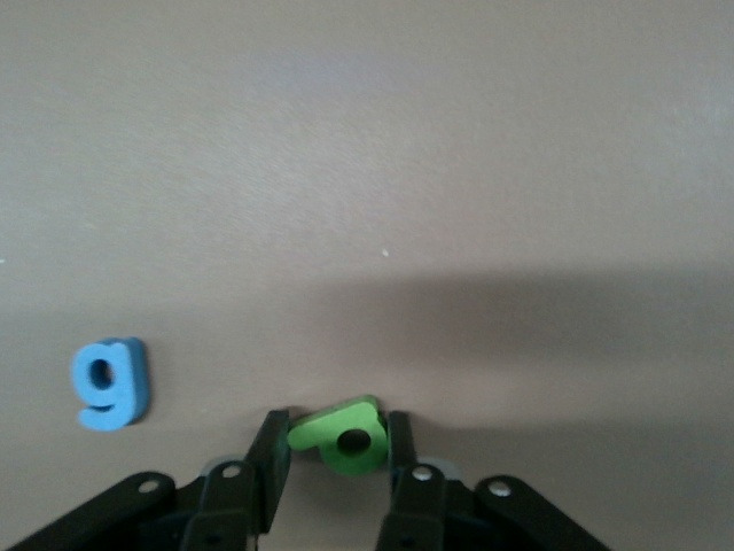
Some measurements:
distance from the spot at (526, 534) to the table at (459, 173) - 106 mm
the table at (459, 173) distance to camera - 151 mm
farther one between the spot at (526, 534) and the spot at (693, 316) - the spot at (693, 316)
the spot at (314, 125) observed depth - 155 mm
